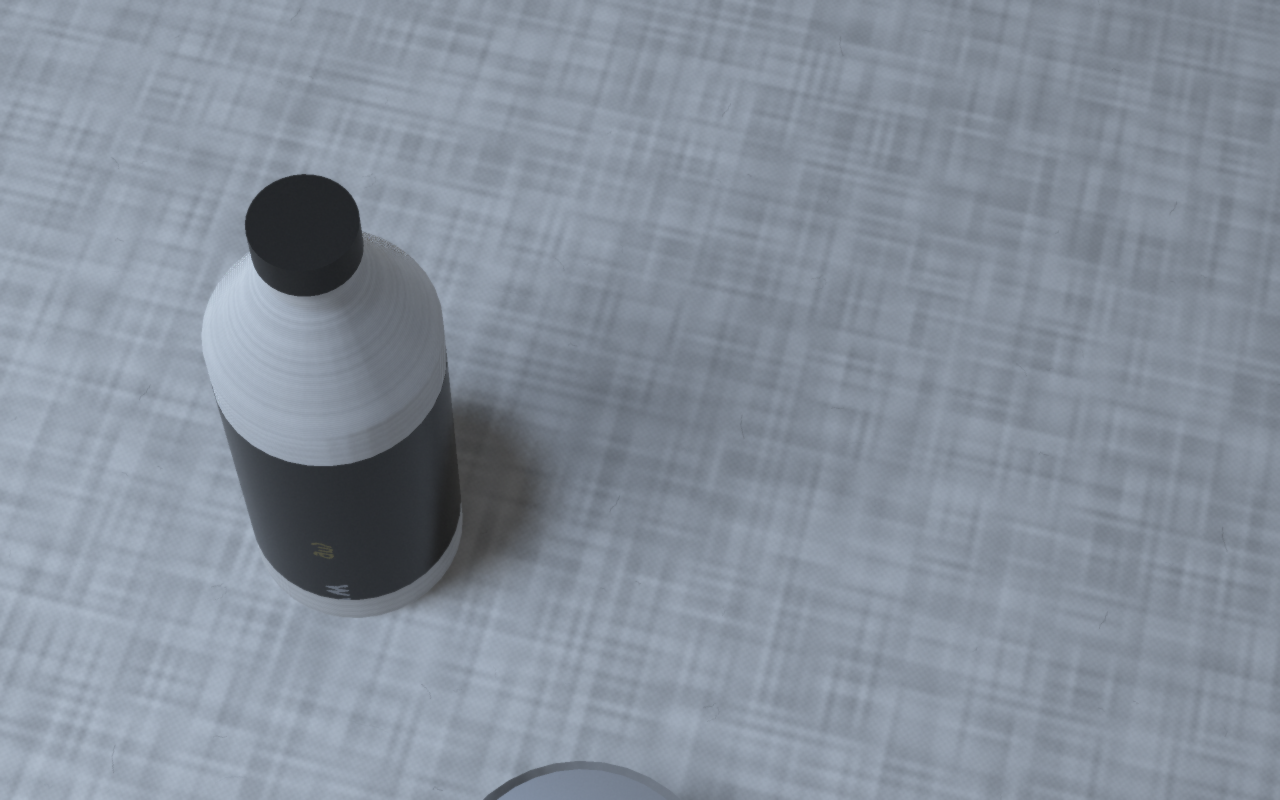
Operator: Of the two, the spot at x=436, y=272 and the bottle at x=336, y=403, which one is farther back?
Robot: spot at x=436, y=272
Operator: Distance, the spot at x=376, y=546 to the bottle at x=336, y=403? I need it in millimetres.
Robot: 86
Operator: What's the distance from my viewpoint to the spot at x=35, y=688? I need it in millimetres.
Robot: 749
